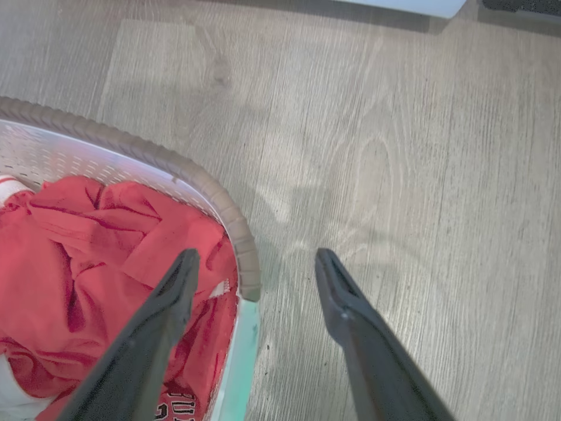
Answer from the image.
what's the real distance the spot at (123, 108) to the spot at (373, 178)
Answer in cm. Round it. Leave out the unit.
28
How far from the camera would you say the spot at (308, 203) is? Answer in cm. Round it. Leave out the unit.
30
Distance of the spot at (387, 166) from the lens? Answer in cm. Round it. Leave out the unit.
31
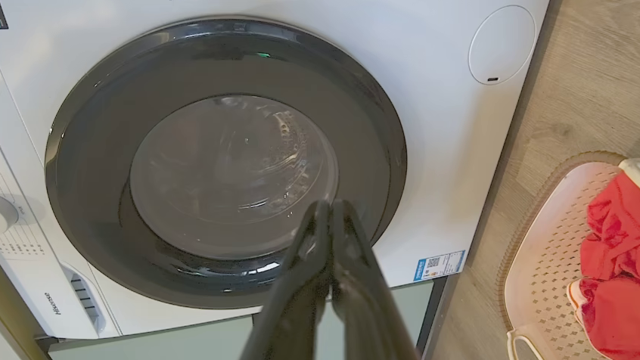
what's the real distance the spot at (386, 184) to the spot at (594, 245)
Answer in cm. Round it. Leave out the unit.
27
How far from the camera would you say the spot at (231, 41) is? Answer in cm. Round it. Leave out the unit.
40
Distance of the spot at (141, 150) from the lens? Answer in cm. Round it. Leave out the unit.
50
